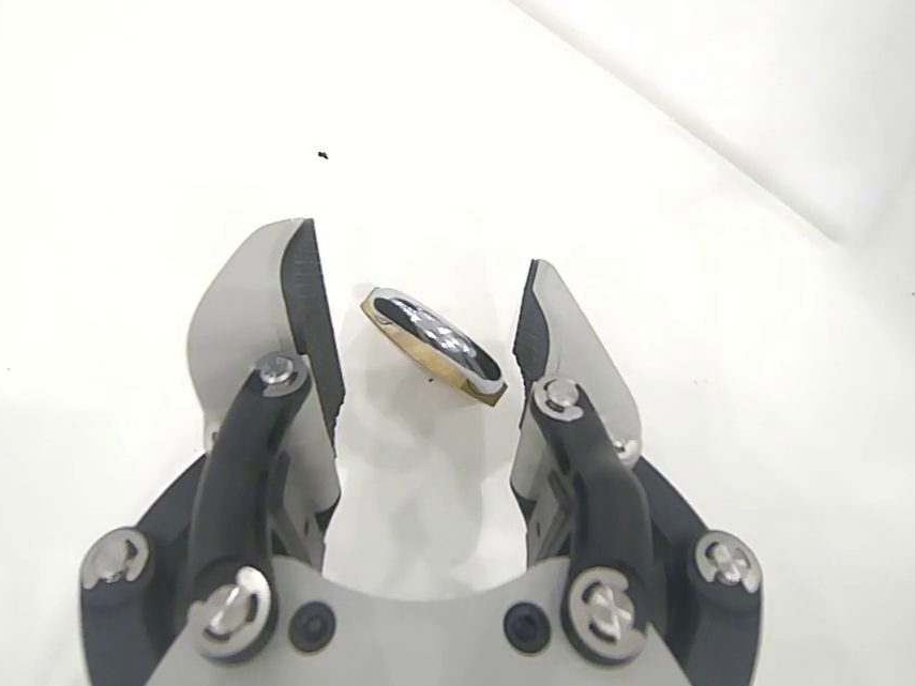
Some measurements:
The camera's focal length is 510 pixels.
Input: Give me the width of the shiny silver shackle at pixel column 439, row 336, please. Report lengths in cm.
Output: 1.4 cm
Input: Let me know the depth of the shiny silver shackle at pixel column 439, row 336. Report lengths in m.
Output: 0.137 m
